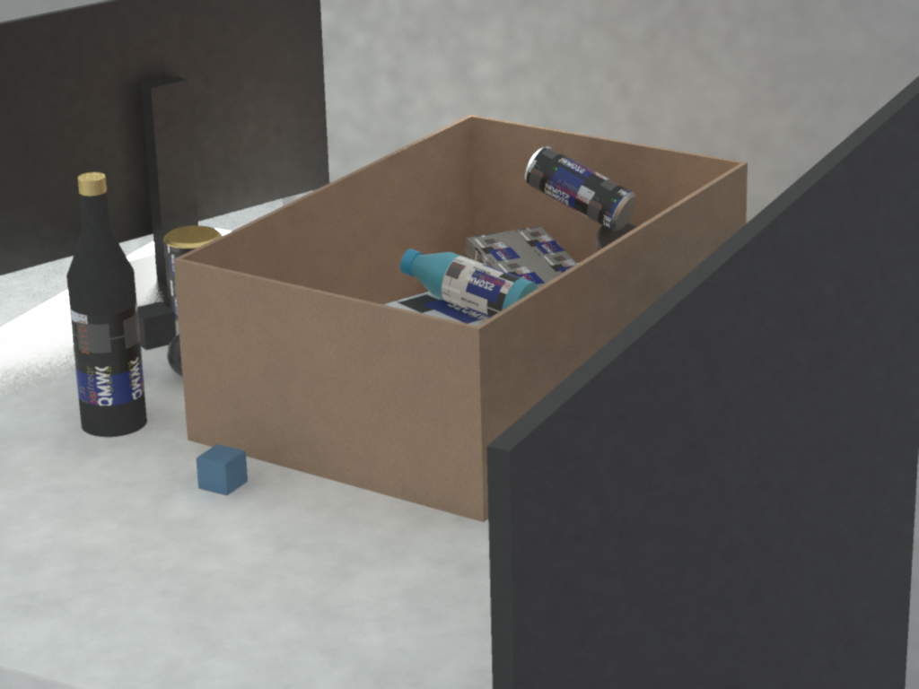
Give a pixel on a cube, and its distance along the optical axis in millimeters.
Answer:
(156,325), 2905 millimeters

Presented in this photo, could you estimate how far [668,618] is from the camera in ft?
7.265

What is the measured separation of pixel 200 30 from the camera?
3029mm

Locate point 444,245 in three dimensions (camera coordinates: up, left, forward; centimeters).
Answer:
(12.8, 1.9, 303.7)

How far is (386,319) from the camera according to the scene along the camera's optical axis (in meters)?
2.439

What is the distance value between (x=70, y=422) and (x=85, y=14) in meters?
0.540

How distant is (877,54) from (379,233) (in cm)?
69.9

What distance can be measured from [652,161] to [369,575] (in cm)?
78.2

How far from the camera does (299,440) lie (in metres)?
2.568

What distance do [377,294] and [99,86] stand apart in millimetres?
441

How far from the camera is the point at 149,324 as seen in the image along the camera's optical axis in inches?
114.14

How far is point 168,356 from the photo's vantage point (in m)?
2.807

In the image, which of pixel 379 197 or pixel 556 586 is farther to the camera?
pixel 379 197

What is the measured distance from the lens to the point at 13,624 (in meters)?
2.287

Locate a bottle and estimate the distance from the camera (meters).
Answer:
(466,281), 2.664 meters

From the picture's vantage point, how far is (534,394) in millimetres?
2499

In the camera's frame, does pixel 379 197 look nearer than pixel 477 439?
No

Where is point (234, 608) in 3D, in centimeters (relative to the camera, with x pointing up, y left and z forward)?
(-26.0, 22.1, 230.5)

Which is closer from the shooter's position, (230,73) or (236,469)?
(236,469)
